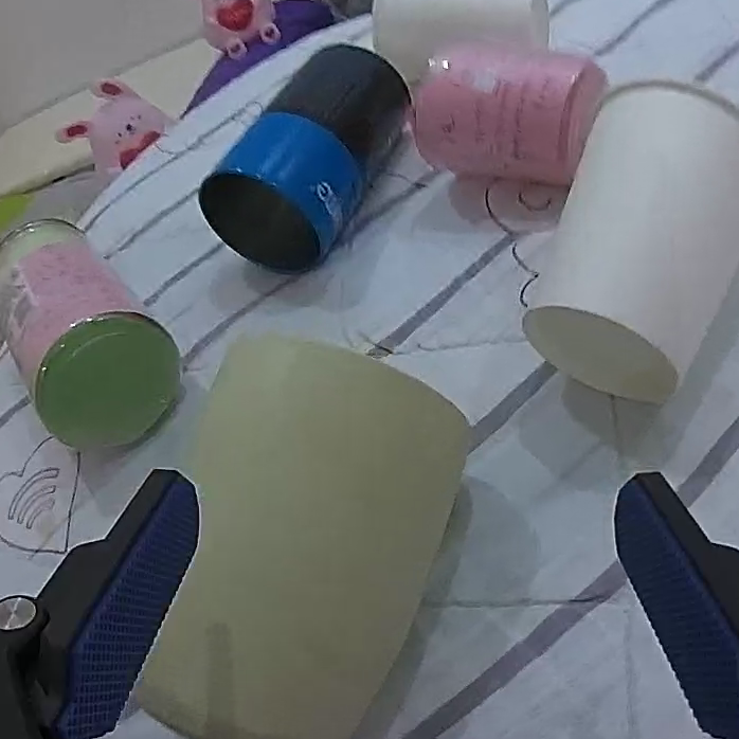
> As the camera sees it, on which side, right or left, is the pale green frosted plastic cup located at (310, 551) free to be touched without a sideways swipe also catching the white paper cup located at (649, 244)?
Left.
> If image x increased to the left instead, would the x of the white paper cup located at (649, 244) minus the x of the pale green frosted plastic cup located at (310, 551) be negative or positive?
Negative.
